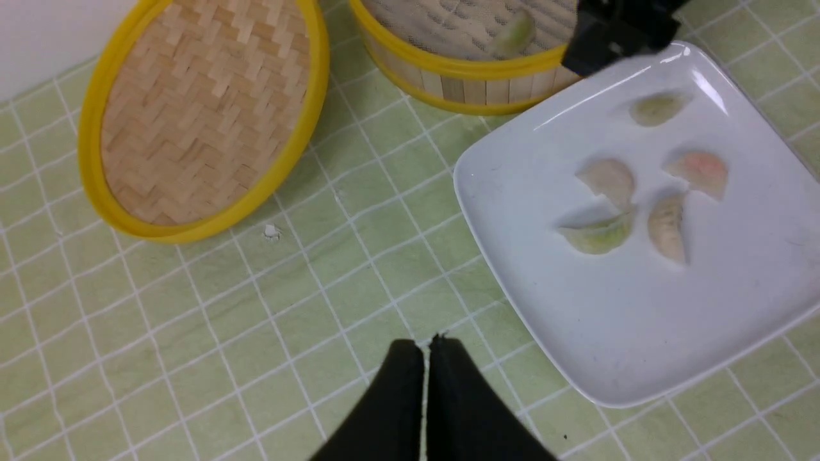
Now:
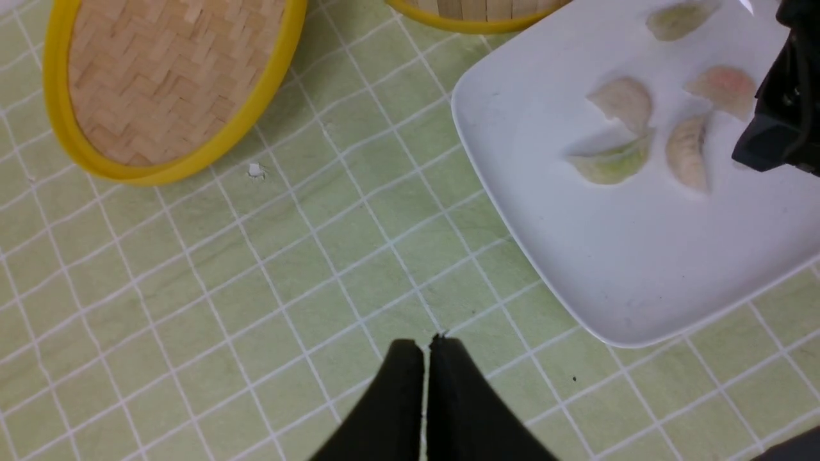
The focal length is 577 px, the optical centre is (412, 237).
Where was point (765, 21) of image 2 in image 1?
[736, 114]
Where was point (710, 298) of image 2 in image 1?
[690, 362]
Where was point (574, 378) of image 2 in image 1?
[565, 436]
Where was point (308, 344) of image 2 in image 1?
[313, 397]
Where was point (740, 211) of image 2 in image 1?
[716, 282]
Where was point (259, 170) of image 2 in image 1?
[274, 231]
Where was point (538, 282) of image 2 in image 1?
[531, 342]
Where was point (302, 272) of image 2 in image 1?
[310, 328]
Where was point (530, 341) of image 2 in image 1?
[523, 399]
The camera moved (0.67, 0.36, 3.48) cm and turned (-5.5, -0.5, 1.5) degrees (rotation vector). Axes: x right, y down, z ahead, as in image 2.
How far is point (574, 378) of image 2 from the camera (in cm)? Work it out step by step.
Same point in image 1: (565, 436)
Lens distortion: small
With the camera's turn undone = (565, 436) rotated by (5.5, 0.5, -1.5) degrees = (570, 372)
Disparity in y = 372 - 378 = -6 px, too small to triangulate
Depth by eye ≈ 39.7 cm
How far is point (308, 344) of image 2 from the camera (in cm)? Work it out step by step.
Same point in image 1: (313, 397)
Lens distortion: small
With the camera's turn undone = (313, 397) rotated by (5.5, 0.5, -1.5) degrees = (324, 341)
Disparity in x = 324 - 308 = 16 px
Pixels from centre = 324 - 412 = -88 px
Depth = (focal length · move right - pixels from centre · move ahead) / disparity = (577 · 0.67 - (-88) · 3.48) / 16 = (386.59 - (-306.24)) / 16 = 692.83 / 16 = 43.3 cm
